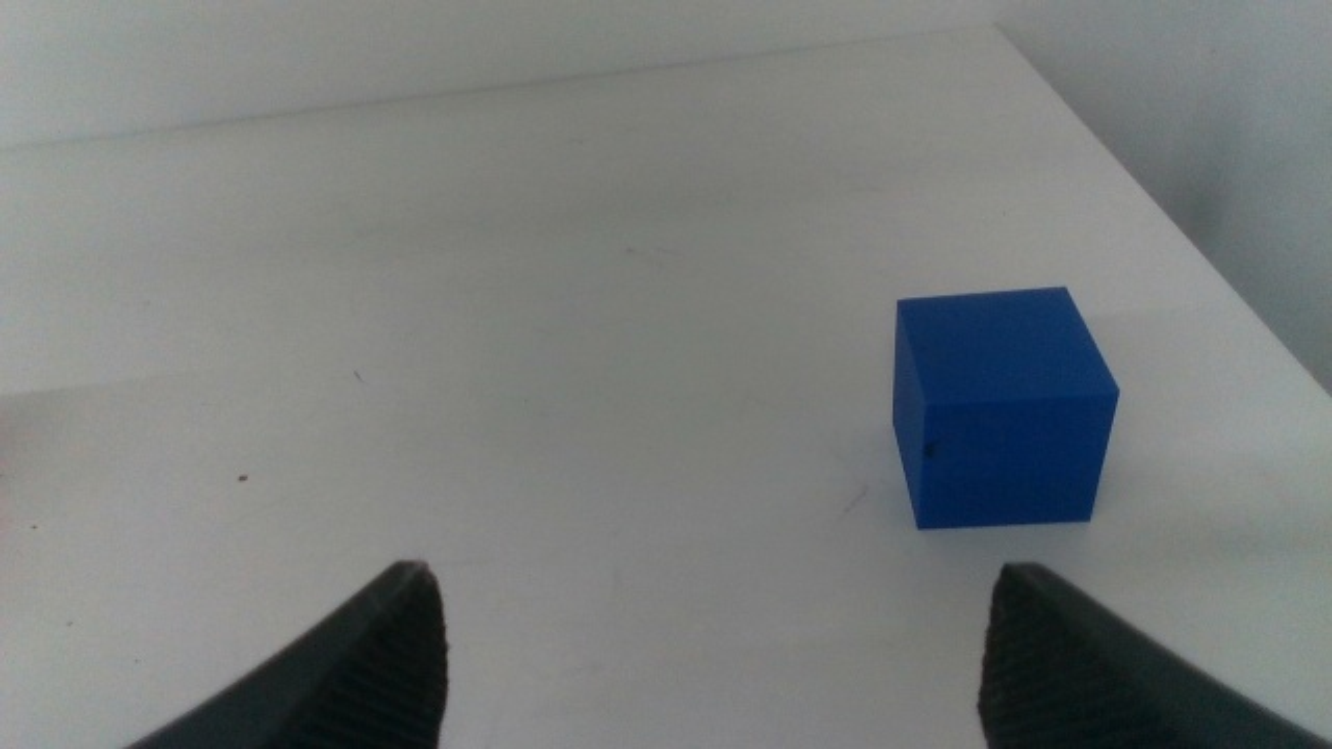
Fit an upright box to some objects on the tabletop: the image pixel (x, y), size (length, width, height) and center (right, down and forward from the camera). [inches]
blue cube: [1004, 404]; [2.1, 1.9, 2.0]; [3.8, 0.5, 11.2] in

